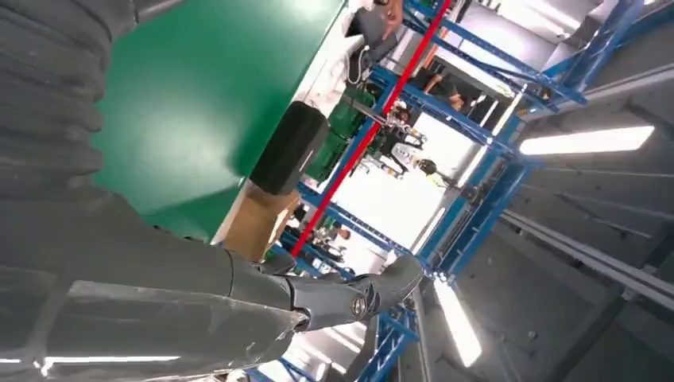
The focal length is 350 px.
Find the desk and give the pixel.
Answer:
(199,95)

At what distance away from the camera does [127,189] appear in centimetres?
50.8

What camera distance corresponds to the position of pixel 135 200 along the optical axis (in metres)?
0.540

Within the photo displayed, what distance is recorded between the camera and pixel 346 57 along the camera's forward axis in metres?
1.151

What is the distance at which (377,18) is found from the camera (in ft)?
3.297

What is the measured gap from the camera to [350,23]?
995 millimetres
